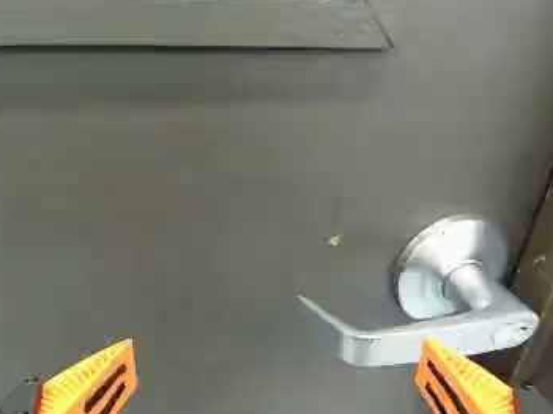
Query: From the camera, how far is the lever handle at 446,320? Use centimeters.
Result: 20.9 centimeters
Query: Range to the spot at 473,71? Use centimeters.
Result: 22.8 centimeters
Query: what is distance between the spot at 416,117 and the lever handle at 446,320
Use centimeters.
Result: 11.9 centimeters
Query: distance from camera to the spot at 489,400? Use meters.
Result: 0.125 meters
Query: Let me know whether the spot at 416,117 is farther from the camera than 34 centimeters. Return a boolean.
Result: false
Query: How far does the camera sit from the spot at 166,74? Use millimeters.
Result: 192 millimeters
